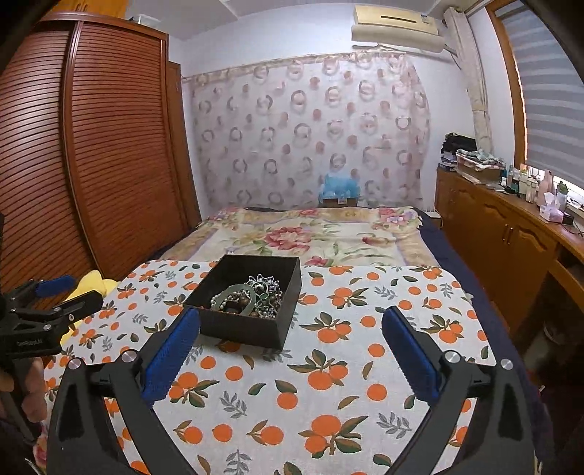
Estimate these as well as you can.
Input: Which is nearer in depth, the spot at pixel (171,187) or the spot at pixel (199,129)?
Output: the spot at pixel (171,187)
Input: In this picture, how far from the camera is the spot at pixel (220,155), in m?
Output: 2.08 metres
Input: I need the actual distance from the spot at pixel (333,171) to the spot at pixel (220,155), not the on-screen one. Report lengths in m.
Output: 1.14 metres
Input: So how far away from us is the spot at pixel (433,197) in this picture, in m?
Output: 1.89 metres
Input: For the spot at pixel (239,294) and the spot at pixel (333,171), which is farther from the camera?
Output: the spot at pixel (333,171)
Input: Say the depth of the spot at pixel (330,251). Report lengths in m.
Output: 1.01 metres
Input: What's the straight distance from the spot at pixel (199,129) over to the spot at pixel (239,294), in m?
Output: 2.28 metres
